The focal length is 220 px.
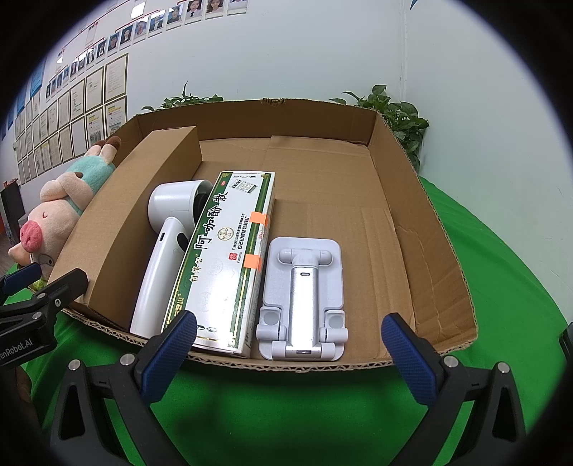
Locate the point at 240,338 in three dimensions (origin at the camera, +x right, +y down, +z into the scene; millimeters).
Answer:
(-29, 55, 125)

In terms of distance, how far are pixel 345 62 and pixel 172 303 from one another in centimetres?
126.7

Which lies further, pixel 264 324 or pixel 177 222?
pixel 177 222

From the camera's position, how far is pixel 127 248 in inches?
5.91

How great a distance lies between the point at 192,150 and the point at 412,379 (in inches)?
12.59

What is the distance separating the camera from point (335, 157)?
1.017 ft

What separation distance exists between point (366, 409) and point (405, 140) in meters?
0.952

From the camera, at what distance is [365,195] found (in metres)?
0.262

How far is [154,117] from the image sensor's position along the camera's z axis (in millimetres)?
303

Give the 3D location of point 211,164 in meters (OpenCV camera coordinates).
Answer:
(-0.114, -0.123, 0.296)

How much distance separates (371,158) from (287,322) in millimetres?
292

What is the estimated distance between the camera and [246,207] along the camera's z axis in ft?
0.619

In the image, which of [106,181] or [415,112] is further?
[415,112]

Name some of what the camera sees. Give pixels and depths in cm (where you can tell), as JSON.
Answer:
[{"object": "green tablecloth", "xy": [501, 286]}, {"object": "green-and-white medicine box", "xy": [222, 261], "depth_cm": 15.7}, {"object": "white folding phone stand", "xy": [303, 297], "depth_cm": 15.7}, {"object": "white handheld fan", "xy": [168, 247], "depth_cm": 16.5}, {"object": "shallow cardboard tray", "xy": [423, 229], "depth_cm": 17.5}]

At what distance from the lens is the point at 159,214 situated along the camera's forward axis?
17.8 centimetres

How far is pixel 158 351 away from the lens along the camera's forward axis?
0.223ft

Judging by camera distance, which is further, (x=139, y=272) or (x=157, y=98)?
(x=157, y=98)

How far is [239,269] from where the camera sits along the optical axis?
15.4cm
